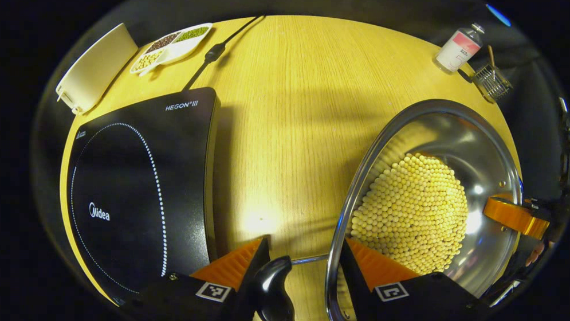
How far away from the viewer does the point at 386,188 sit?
0.159 metres

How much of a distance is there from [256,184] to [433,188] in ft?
0.627

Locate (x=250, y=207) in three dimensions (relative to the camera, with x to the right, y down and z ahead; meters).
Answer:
(-0.032, 0.048, 0.159)

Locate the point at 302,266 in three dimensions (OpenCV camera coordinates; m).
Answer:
(0.014, 0.114, 0.145)

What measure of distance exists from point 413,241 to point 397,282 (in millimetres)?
116

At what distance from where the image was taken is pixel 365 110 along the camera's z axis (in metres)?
0.191

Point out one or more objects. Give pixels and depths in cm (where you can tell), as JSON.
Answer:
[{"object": "black induction cooktop", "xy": [137, 186]}, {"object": "white box", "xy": [94, 68]}, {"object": "steel pot", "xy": [452, 151], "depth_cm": 14.5}, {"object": "black side handle", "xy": [278, 294]}, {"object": "power cord", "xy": [215, 54]}]

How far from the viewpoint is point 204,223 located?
0.369ft

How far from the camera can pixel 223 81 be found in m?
0.200

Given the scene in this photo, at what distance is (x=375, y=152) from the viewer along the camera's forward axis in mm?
108

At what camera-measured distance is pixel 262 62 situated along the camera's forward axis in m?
0.209

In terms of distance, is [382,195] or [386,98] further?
[386,98]

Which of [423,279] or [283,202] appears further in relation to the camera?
[283,202]

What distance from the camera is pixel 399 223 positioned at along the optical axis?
14.5cm

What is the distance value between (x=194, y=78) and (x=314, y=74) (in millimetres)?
154

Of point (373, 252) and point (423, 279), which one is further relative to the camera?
point (373, 252)

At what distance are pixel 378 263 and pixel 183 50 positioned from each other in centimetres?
37.9

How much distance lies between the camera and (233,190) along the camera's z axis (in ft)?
0.537
